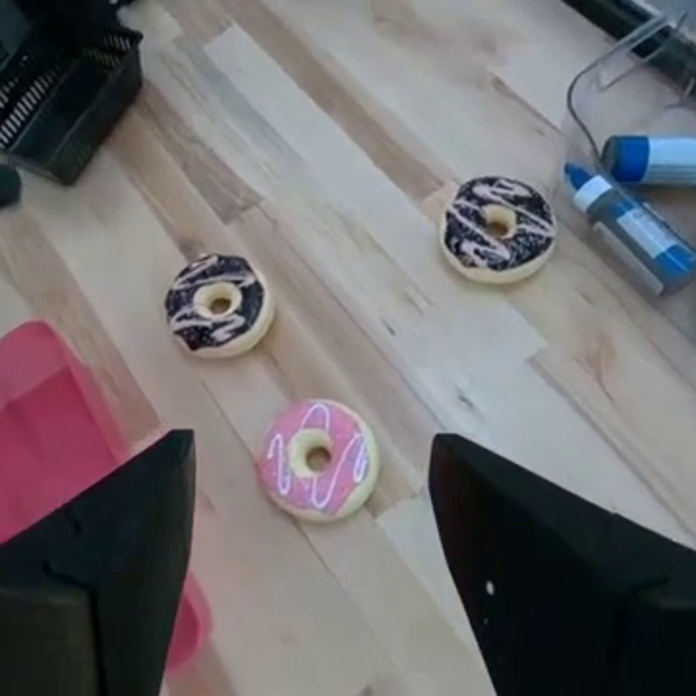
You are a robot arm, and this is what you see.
Query: Scrolling through this picture from its upper end, which of the pink donut located at (321, 495) or the bottle located at (638, 238) do you come across first?
Result: The bottle.
Query: If I flick the bottle located at (638, 238) sideways toward whichever left-or-right border of the image is farthest, does it go right or left?
Result: Left.
Query: Gust hitting the bottle located at (638, 238) on its centre-facing side: would it move left or right in the photo?
Result: Right.
Query: If you counted objects on each side of the photo's vertical midline, which side's count, left or right, would leave out the chocolate donut located at (497, 232)?
Result: Left.
Query: Reading the scene left to right like a line of text, which comes first, the chocolate donut located at (497, 232) or the pink donut located at (321, 495)?
Result: The pink donut.
Query: In pixel coordinates with the origin at the top-left and y increasing downward, which has the larger y value: the pink donut located at (321, 495) or the chocolate donut located at (497, 232)?
Result: The pink donut.
